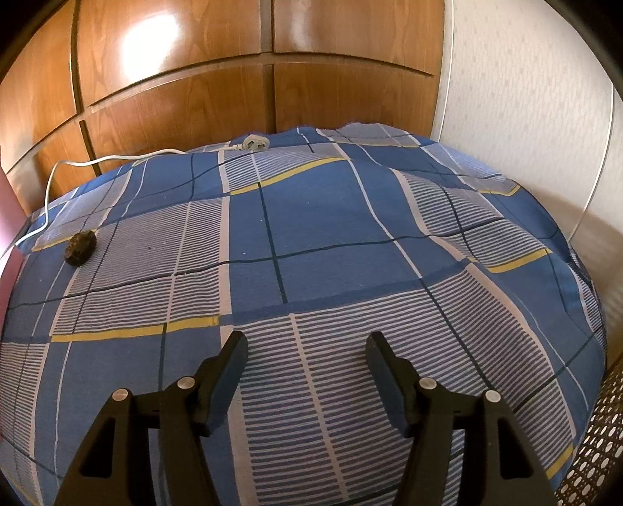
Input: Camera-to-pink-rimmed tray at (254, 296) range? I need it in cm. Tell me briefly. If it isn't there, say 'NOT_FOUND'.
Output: NOT_FOUND
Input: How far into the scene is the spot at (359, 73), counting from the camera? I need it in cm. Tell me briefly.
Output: Roughly 34.5 centimetres.
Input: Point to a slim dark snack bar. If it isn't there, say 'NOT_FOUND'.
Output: NOT_FOUND
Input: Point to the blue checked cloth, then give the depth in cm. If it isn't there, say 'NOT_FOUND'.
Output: (312, 218), 20.4 centimetres
